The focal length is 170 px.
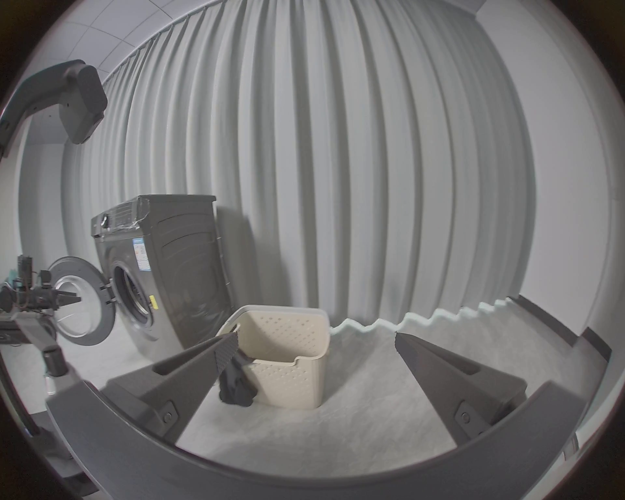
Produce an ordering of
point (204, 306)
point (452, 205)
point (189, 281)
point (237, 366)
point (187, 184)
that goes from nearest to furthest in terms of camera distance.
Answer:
point (237, 366) < point (189, 281) < point (204, 306) < point (452, 205) < point (187, 184)

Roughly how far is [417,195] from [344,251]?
1.579 ft

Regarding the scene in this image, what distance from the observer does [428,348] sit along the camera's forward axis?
0.072m

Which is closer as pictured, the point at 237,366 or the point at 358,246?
the point at 237,366

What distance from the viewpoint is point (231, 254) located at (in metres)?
0.931

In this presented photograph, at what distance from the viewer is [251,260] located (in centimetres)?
98.5

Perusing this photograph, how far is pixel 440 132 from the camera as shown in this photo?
650mm

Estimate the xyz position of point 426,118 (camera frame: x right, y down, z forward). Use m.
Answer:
(0.603, -0.701, 0.650)

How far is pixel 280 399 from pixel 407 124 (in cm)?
135.2

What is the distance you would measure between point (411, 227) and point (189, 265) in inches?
40.91

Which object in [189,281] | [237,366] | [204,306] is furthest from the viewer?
[204,306]

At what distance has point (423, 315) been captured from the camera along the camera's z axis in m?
0.955

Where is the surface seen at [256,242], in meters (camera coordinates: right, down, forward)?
(-0.304, -0.040, 0.887)

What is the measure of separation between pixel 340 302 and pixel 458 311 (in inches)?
33.58

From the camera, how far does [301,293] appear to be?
0.976 metres

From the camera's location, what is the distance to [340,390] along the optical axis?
59.6cm

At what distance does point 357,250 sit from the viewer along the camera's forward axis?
0.895 meters

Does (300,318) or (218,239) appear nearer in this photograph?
(300,318)

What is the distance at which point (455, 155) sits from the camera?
26.54 inches

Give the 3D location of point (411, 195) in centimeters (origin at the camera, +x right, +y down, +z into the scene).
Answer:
(49.5, -27.3, 75.9)

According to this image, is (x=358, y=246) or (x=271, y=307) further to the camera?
(x=358, y=246)

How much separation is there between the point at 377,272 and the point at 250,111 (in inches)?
43.83

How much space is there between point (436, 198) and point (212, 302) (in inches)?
49.36
